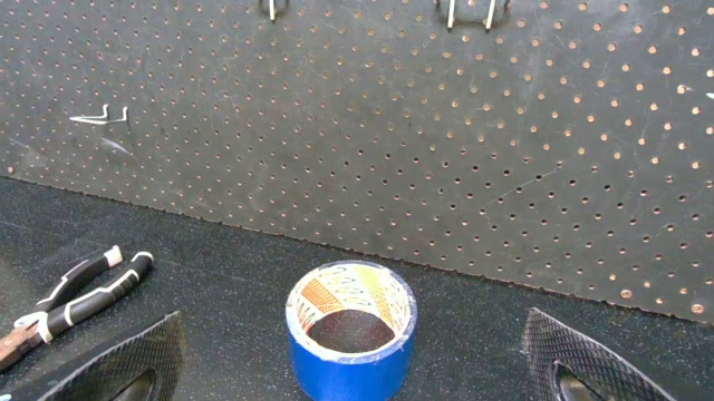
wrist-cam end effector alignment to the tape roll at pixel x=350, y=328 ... Left: 0.6 cm, down: 15.1 cm.
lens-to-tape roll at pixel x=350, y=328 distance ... 29.1 cm.
